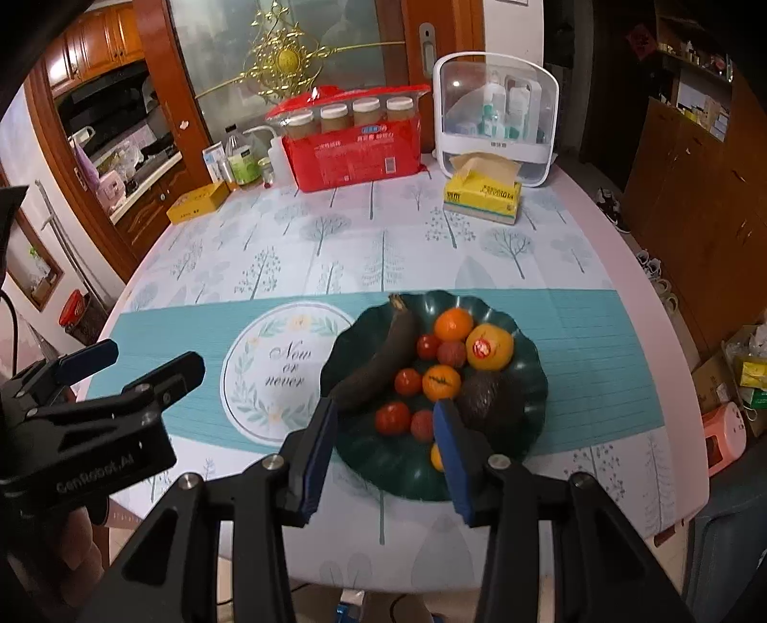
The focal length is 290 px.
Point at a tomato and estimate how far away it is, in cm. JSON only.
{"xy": [392, 418], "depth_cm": 26.5}
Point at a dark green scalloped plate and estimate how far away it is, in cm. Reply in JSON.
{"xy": [395, 464], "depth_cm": 25.4}
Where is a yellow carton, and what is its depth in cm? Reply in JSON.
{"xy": [206, 200], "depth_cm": 60.6}
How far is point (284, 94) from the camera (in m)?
0.547
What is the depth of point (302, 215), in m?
0.542
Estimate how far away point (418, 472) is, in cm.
24.6
